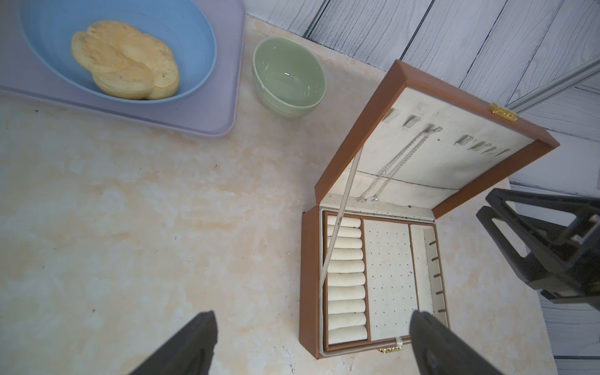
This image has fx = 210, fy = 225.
How far to the side of the end effector does the blue dish seen at [197, 39] lie in centimeters? Round it.
It's 16 cm left.
Depth of the blue dish seen at [197, 39] from the viewer in centimeters? Round it.
Close to 31 cm.
Teleop check: in the wrist view, should I jog up or down to line up with the blue dish seen at [197, 39], and how far in centimeters? Round it.
14 cm up relative to the gripper axis.
